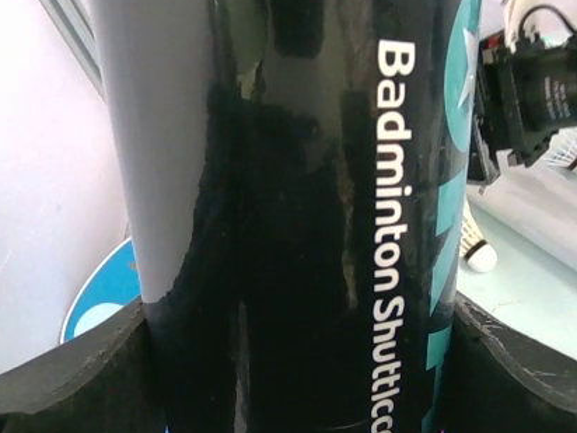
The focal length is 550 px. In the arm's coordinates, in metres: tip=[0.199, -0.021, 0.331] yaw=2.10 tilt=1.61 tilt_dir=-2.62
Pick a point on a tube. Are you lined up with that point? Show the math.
Tube: pixel (286, 37)
Going straight down, the gripper lands at: (307, 296)
Gap right in the picture ≈ 0.019 m (measured parallel to the ground, though from here the point appears left of the landing spot)
Gap up in the picture ≈ -0.019 m (measured parallel to the ground, though from here the point appears above the landing spot)
Picture right, in the arm's axes = (cos(yaw), sin(yaw)) = (cos(2.10), sin(2.10)) = (-0.505, 0.863)
Picture up, in the arm's axes = (-sin(yaw), cos(yaw)) = (-0.863, -0.505)
Move = gap right · picture right + gap up · picture up = 0.019 · (-0.505, 0.863) + (-0.019) · (-0.863, -0.505) = (0.007, 0.026) m
New position = tip + move = (0.199, -0.021) + (0.007, 0.026) = (0.206, 0.005) m
Length of the move = √(0.007² + 0.026²) = 0.027 m
Lined up (within 0.02 m)? 0.027 ≥ 0.02, so no
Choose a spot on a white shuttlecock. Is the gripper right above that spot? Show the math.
White shuttlecock: pixel (475, 251)
Going straight down, the gripper lands at: (307, 296)
Gap right in the picture ≈ 0.083 m
Gap up in the picture ≈ 0.234 m
Picture right, in the arm's axes = (cos(yaw), sin(yaw)) = (cos(2.10), sin(2.10)) = (-0.505, 0.863)
Picture up, in the arm's axes = (-sin(yaw), cos(yaw)) = (-0.863, -0.505)
Move = gap right · picture right + gap up · picture up = 0.083 · (-0.505, 0.863) + 0.234 · (-0.863, -0.505) = (-0.244, -0.047) m
New position = tip + move = (0.199, -0.021) + (-0.244, -0.047) = (-0.045, -0.068) m
Length of the move = √((-0.244)² + (-0.047)²) = 0.248 m
Lined up (within 0.02 m)? 0.248 ≥ 0.02, so no
